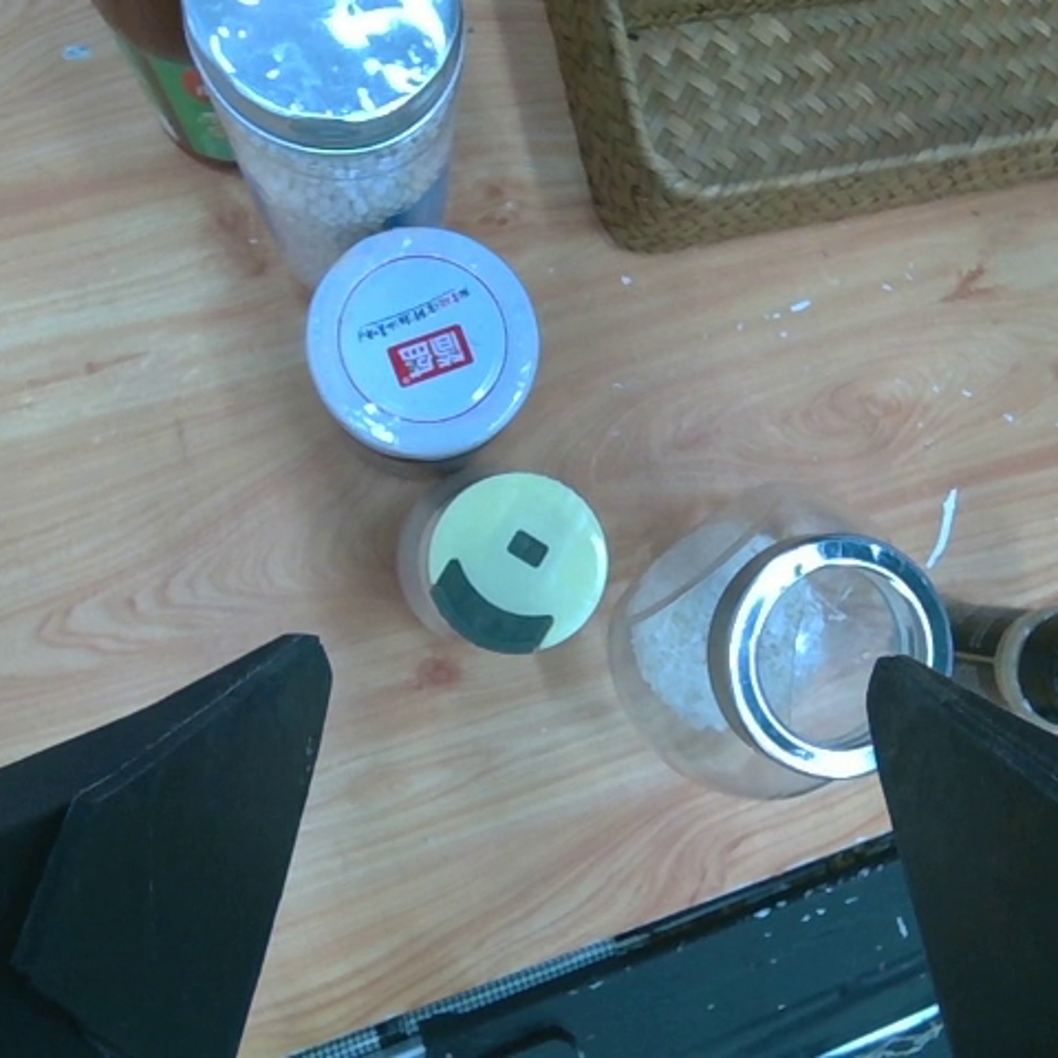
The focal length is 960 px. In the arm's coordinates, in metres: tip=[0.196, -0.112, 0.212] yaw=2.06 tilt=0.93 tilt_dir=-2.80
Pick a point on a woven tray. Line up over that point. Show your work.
Woven tray: pixel (770, 111)
Spot straight below the gripper: (521, 626)
Gap right in the image ~ 0.104 m
Gap up in the image ~ 0.196 m
Image right, in the arm's axes = (cos(yaw), sin(yaw)) = (cos(2.06), sin(2.06)) = (-0.470, 0.883)
Image up, in the arm's axes = (-sin(yaw), cos(yaw)) = (-0.883, -0.470)
Move = gap right * image right + gap up * image up = 0.104 * (-0.470, 0.883) + 0.196 * (-0.883, -0.470) = (-0.222, 0.000) m
Goal = tip + move = (0.196, -0.112) + (-0.222, 0.000) = (-0.026, -0.112) m
Distance to move = sqrt((-0.222)**2 + 0.000**2) = 0.222 m
Lined up to begin with (within 0.02 m)? 0.222 >= 0.02, so no
